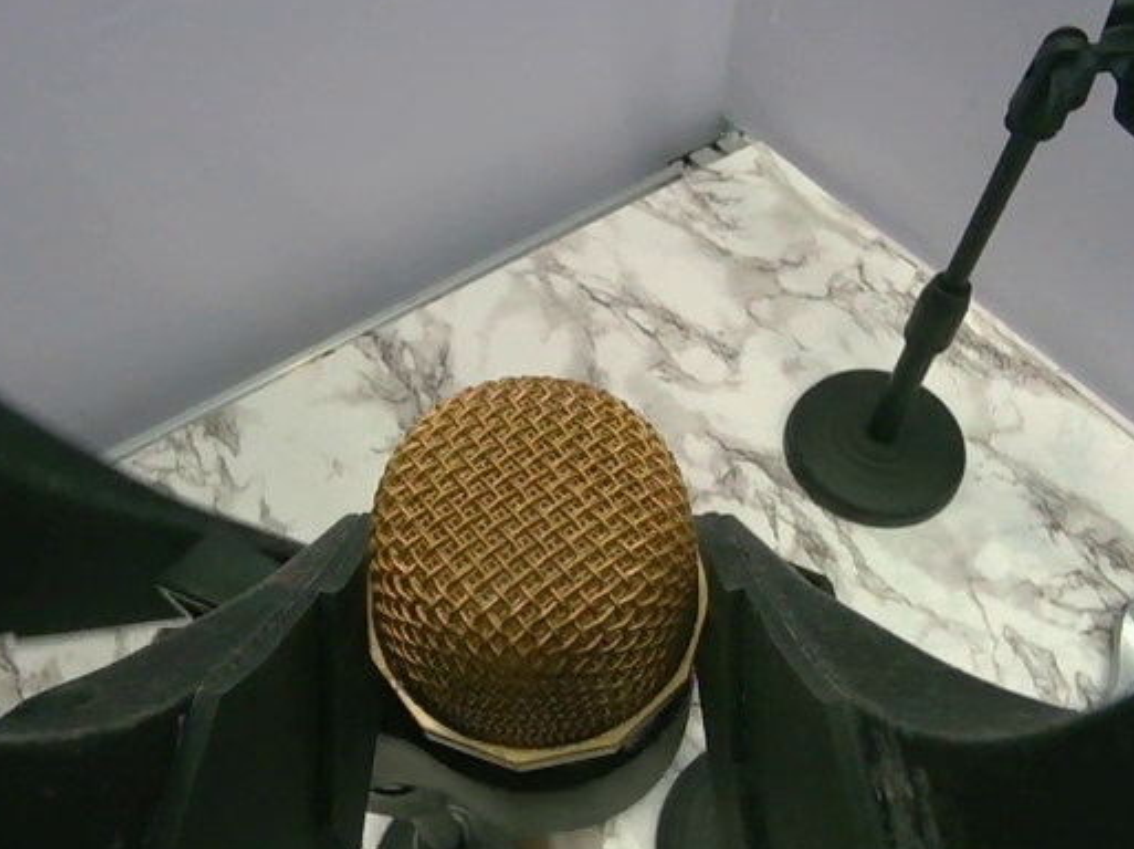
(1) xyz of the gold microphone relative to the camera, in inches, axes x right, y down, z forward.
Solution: (-0.2, 0.8, 3.9)
